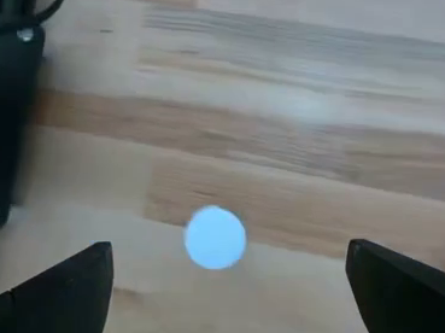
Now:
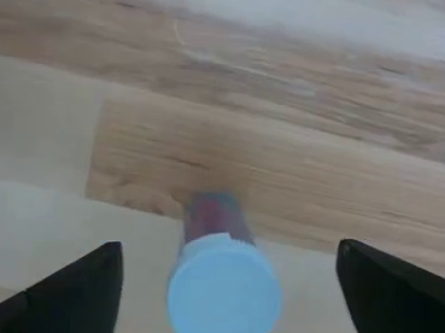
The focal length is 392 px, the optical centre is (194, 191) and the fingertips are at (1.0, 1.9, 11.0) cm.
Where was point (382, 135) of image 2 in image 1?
[327, 171]
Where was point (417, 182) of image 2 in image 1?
[356, 201]
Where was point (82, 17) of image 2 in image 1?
[144, 113]
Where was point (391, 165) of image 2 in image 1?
[337, 191]
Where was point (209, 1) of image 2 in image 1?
[216, 101]
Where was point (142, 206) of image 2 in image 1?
[177, 223]
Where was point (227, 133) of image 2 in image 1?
[230, 174]
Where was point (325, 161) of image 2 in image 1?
[292, 189]
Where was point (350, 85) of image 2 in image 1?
[304, 142]
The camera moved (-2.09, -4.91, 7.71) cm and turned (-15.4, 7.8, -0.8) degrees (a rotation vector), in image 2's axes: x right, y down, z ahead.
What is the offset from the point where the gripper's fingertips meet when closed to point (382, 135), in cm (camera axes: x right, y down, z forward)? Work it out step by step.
Match in image 1: (327, 171)
Lens distortion: small
Corrected for the turn = (327, 171) rotated by (15.4, -7.8, 0.8) degrees = (276, 65)
Parallax in x = 276 - 382 = -106 px
Pixels from centre = 276 - 194 = 82 px
Depth = (focal length × move right - pixels from centre × move ahead) / parallax = (392 × (-2.09) - 82 × 7.71) / (-106) = (-819.28 - 632.22) / (-106) = -1451.5 / (-106) = 13.7 cm
Right of the camera = (x - centre x) × depth / focal length = (382 - 194) × 13.7 / 392 = 6.6 cm
Down from the camera = (y - centre y) × depth / focal length = (135 - 191) × 13.7 / 392 = -2.0 cm
Offset = (right, down, depth) - fingertips = (6.6, -2.0, 13.7) - (1.0, 1.9, 11.0) = (5.6, -3.9, 2.7) cm
Between the fingers? no
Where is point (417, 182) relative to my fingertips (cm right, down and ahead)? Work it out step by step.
Match in image 1: (356, 201)
Lens distortion: small
Corrected for the turn = (356, 201) rotated by (15.4, -7.8, 0.8) degrees = (300, 97)
Parallax in x = 300 - 417 = -117 px
Pixels from centre = 300 - 194 = 106 px
Depth = (focal length × move right - pixels from centre × move ahead) / parallax = (392 × (-2.09) - 106 × 7.71) / (-117) = (-819.28 - 817.26) / (-117) = -1636.54 / (-117) = 14.0 cm
Right of the camera = (x - centre x) × depth / focal length = (417 - 194) × 14.0 / 392 = 8.0 cm
Down from the camera = (y - centre y) × depth / focal length = (182 - 191) × 14.0 / 392 = -0.3 cm
Offset = (right, down, depth) - fingertips = (8.0, -0.3, 14.0) - (1.0, 1.9, 11.0) = (7.0, -2.2, 3.0) cm
Between the fingers? no
